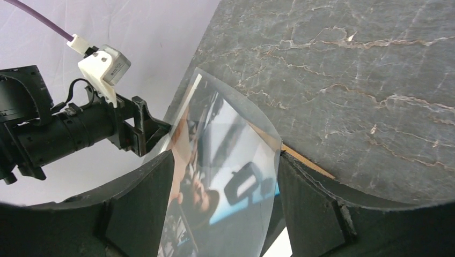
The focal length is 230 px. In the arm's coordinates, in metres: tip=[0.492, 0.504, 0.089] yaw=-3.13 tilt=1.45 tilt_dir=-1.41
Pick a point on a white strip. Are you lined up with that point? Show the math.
White strip: pixel (283, 243)
Where the gripper would land if lowered vertically: (291, 176)
Offset right in the image ≈ -0.016 m
Offset up in the image ≈ -0.049 m
Image right, in the arm's axes = (cos(yaw), sin(yaw)) = (cos(-3.13), sin(-3.13)) = (-1.000, -0.012)
Image up, in the arm's axes = (-sin(yaw), cos(yaw)) = (0.012, -1.000)
Move = offset right × image right + offset up × image up = -0.016 × (-1.000, -0.012) + (-0.049) × (0.012, -1.000) = (0.015, 0.049) m
Target = tip + move = (0.492, 0.504) + (0.015, 0.049) = (0.507, 0.553) m
Distance to move = √(0.015² + 0.049²) = 0.051 m
Lined up (within 0.02 m)? 0.051 ≥ 0.02, so no
